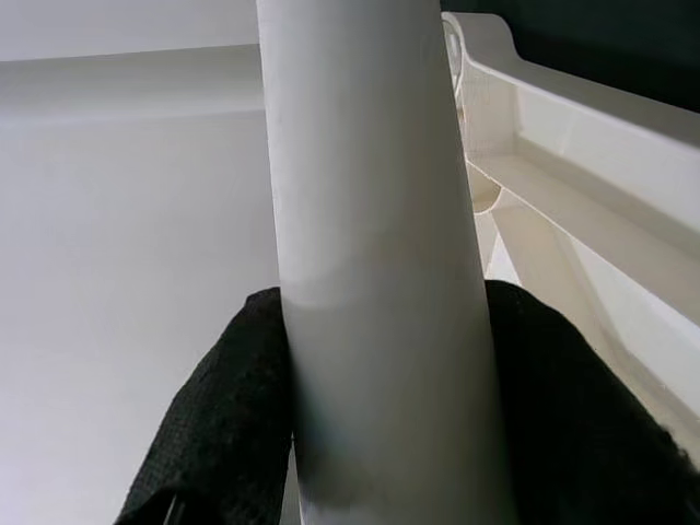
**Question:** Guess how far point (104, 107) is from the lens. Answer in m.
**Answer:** I'd say 0.860 m.

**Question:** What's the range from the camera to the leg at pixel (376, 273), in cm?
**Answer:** 6.9 cm from the camera.

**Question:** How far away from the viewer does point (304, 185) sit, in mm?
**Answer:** 74 mm or so.

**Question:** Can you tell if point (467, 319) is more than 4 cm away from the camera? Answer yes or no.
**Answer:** Yes

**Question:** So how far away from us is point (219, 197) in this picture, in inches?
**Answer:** Somewhere near 33.2 in.

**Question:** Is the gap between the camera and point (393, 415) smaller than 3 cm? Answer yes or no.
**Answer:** No

